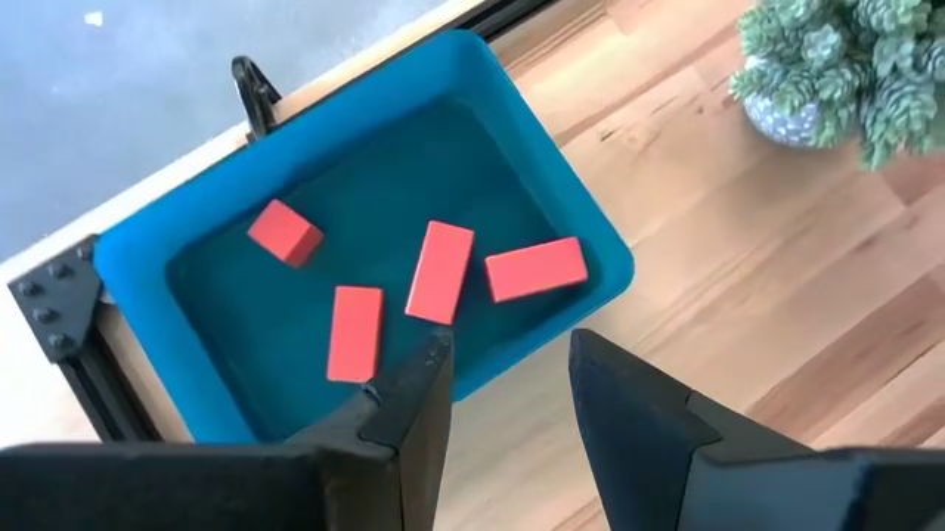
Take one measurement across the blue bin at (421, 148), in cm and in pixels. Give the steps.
True span ≈ 25.6 cm
Edges: (165, 384), (557, 150)
Span in pixels = √((557 - 165)² + (384 - 150)²) = 457 px
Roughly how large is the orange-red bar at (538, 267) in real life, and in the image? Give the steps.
True span ≈ 6.0 cm
Edges: (490, 280), (581, 257)
Span in pixels = √((581 - 490)² + (280 - 257)²) = 94 px
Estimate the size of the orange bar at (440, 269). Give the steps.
True span ≈ 6.0 cm
Edges: (428, 319), (452, 226)
Span in pixels = √((452 - 428)² + (319 - 226)²) = 96 px
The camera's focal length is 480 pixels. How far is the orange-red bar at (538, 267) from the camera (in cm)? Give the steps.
Depth = focal length · true span / span in pixels = 480 · 6.0 / 94 = 30.6 cm
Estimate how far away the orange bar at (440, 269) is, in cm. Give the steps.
Depth = focal length · true span / span in pixels = 480 · 6.0 / 96 = 30.0 cm
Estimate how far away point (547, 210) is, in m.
0.34
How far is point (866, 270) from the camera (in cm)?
34.4
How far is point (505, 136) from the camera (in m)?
0.33
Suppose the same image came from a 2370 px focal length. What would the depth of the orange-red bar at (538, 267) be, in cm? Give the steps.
Depth = focal length · true span / span in pixels = 2370 · 6.0 / 94 = 151.3 cm
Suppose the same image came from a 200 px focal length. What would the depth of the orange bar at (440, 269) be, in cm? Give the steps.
Depth = focal length · true span / span in pixels = 200 · 6.0 / 96 = 12.5 cm
